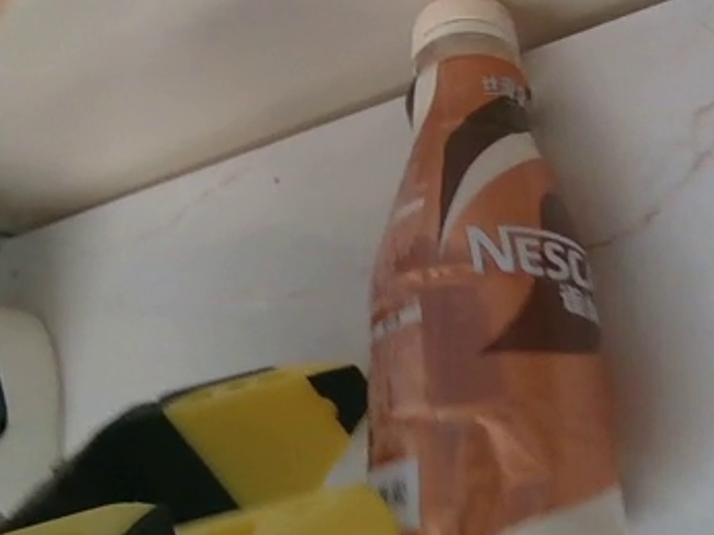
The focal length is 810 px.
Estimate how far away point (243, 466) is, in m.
0.249
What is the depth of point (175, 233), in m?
0.416
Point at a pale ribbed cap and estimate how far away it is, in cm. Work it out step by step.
Pixel: (461, 9)
Edge pixels: (414, 25), (511, 20)
Size in pixels = sqrt((511 - 414)^2 + (25 - 20)^2) = 97 px
True size: about 3.0 cm
Distance = focal length * true size / size in pixels = 810 * 3.0 / 97 = 25.1 cm
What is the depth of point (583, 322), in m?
0.188
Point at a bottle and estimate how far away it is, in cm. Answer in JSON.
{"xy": [490, 379], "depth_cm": 17.2}
